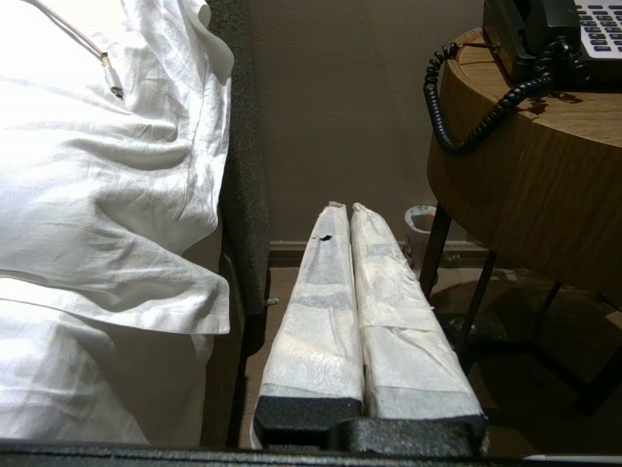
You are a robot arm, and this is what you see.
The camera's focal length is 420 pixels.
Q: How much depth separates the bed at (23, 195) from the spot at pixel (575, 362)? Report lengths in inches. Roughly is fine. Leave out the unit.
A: 23
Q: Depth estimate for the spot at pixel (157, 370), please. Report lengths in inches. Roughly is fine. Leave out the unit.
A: 13
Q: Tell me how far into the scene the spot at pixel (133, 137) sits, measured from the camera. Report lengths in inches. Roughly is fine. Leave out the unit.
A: 13
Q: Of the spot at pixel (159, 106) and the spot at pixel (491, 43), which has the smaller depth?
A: spot at pixel (159, 106)
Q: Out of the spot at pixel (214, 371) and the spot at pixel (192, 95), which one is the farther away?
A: spot at pixel (214, 371)
